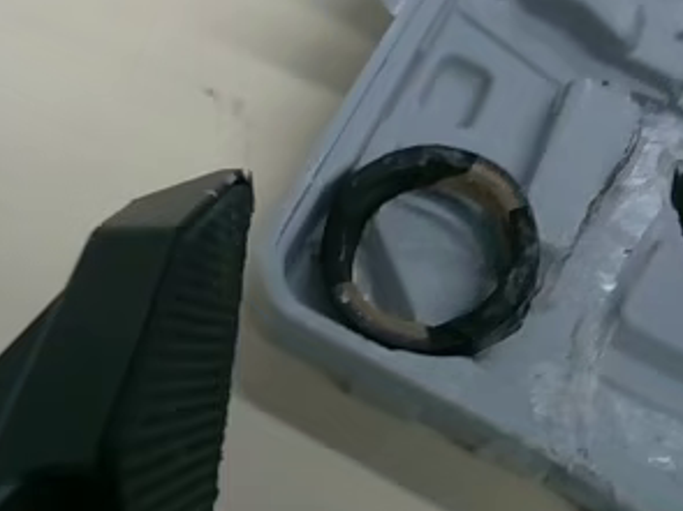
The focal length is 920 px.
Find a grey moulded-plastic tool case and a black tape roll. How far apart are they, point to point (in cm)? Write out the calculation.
Grey moulded-plastic tool case: pixel (617, 24), depth: about 24.0 cm
Black tape roll: pixel (415, 167), depth: about 18.9 cm
Gap across the image: about 6.5 cm
Depth gap = 24.0 - 18.9 = 5.1 cm
Distance = sqrt(gap across the image^2 + depth gap^2) = sqrt(6.5^2 + 5.1^2) = 8.3 cm
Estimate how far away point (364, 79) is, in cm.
19.9
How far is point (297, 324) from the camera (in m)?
0.162
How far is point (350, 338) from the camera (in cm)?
16.1
